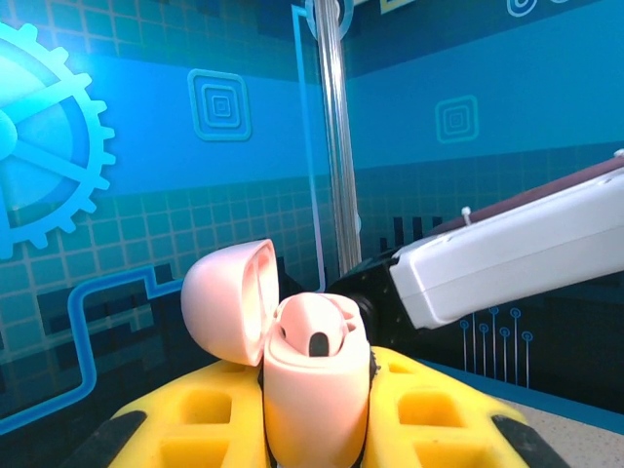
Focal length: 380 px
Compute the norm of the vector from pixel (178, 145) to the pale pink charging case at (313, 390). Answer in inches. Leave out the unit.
23.3
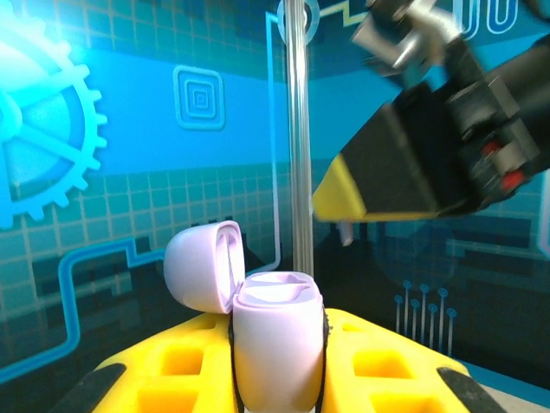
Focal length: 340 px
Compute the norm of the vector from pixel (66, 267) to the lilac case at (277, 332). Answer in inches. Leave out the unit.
20.9
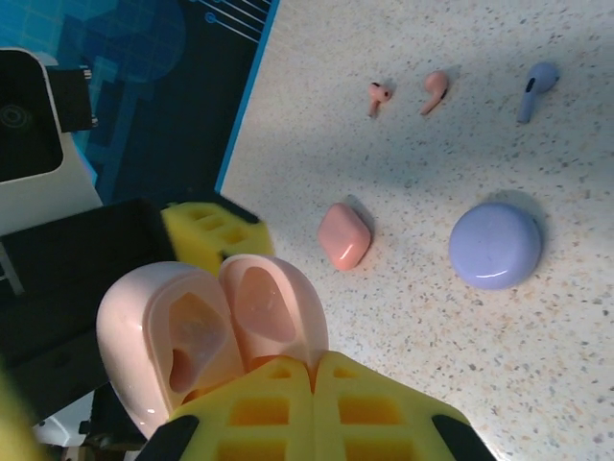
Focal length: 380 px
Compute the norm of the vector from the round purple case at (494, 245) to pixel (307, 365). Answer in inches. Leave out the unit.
6.0
